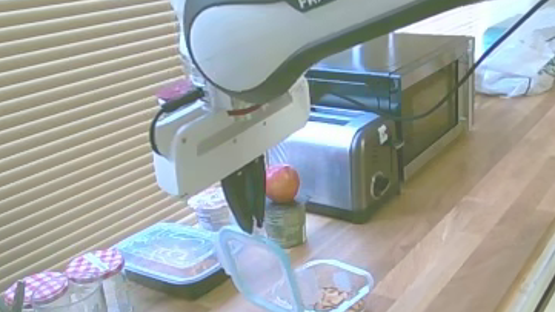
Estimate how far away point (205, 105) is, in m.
0.579
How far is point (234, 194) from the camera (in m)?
0.670
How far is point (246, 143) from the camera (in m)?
0.632
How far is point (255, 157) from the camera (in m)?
0.663
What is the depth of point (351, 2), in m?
0.394
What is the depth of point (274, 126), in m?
0.659
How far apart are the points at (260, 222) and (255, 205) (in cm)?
2.7
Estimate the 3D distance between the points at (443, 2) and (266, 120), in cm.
30.6
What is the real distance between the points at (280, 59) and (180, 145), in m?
0.178
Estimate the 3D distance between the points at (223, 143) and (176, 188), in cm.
6.6
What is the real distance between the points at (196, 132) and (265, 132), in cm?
9.7
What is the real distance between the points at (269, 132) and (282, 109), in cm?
2.9
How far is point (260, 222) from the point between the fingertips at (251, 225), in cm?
1.3
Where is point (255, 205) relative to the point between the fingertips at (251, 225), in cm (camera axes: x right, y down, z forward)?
1.0, -2.3, -2.4
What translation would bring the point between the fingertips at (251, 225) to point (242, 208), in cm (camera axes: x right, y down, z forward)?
-0.4, -1.9, -3.5
